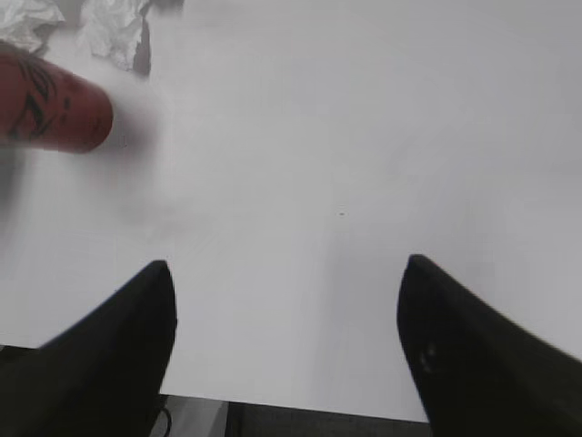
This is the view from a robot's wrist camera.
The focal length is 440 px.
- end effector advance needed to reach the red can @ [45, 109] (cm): 14.8
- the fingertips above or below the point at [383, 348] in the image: above
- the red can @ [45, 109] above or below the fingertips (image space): above
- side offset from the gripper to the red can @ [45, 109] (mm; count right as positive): -130
